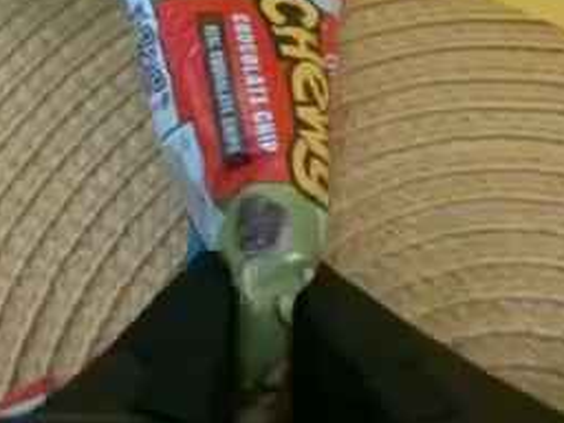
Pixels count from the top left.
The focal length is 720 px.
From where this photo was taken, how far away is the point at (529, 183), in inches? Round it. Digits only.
5
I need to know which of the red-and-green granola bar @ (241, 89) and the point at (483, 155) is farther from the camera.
point at (483, 155)
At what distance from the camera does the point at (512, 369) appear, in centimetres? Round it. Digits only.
12
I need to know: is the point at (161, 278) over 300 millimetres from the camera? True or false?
False
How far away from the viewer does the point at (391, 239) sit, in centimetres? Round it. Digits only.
12
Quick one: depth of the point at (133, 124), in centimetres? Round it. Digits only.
12
